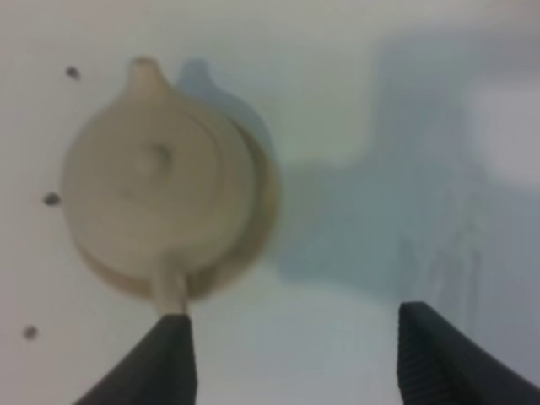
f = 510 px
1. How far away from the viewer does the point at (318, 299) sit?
11.2 in
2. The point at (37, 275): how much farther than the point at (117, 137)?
1.5 in
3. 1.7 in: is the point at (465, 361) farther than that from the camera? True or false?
true
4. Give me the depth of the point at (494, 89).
12.4 in
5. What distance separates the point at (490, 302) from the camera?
11.6 in
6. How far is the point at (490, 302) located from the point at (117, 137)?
8.7 in
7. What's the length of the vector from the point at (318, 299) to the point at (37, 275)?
5.9 in
